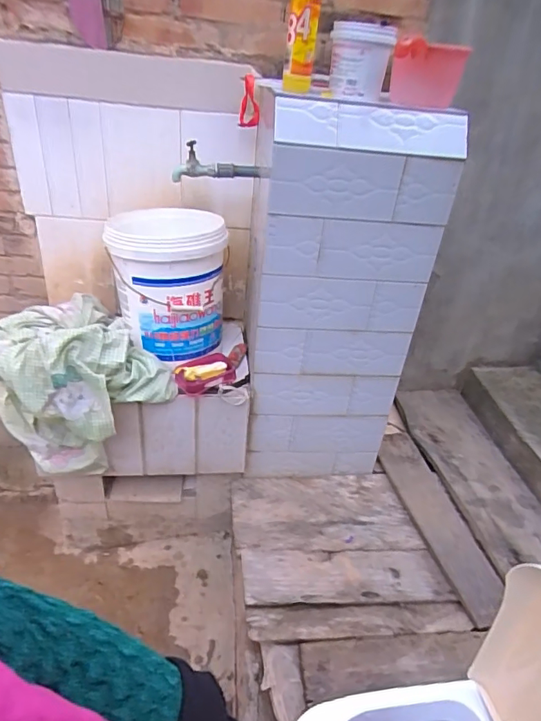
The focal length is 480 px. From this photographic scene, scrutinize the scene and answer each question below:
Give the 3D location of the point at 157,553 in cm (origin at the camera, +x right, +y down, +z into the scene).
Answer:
(-35.8, 61.2, 153.0)

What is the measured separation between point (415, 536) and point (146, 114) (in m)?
1.336

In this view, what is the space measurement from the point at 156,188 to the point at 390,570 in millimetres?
1176

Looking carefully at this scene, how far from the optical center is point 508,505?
1.398 metres

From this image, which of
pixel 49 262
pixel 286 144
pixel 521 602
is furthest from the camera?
pixel 49 262

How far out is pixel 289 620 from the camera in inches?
43.11

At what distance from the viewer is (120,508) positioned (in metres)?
1.488

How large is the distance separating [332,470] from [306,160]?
2.976ft

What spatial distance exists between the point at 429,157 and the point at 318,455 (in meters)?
0.859

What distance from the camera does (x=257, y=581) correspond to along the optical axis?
3.733ft

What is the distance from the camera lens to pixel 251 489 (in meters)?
1.420

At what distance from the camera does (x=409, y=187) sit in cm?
104.0

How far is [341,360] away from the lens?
1263 mm

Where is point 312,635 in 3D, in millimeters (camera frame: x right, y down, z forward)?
(91, 602, 1058)

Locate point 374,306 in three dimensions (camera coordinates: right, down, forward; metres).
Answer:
(0.257, -0.134, 1.191)

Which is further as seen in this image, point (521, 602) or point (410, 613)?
point (410, 613)

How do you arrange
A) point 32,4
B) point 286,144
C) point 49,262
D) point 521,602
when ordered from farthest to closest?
point 49,262 → point 32,4 → point 286,144 → point 521,602

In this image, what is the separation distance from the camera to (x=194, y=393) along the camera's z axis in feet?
4.023

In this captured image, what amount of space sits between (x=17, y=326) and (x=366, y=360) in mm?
896

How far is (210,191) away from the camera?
49.50 inches

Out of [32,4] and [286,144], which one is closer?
[286,144]

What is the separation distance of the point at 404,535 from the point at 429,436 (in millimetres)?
470

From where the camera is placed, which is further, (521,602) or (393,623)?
(393,623)
